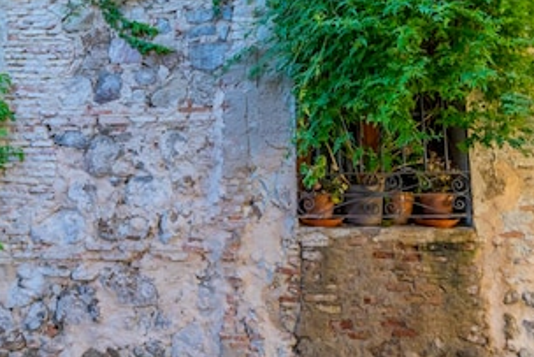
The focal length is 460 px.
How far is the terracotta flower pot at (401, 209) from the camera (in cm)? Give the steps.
Edge pixels: (399, 191), (399, 225)
Actual size ≈ 22.5 cm
Apparent size = 225 - 191 = 34 px
Distance from the camera = focal length · actual size / apparent size = 460 · 22.5 / 34 = 304.4 cm
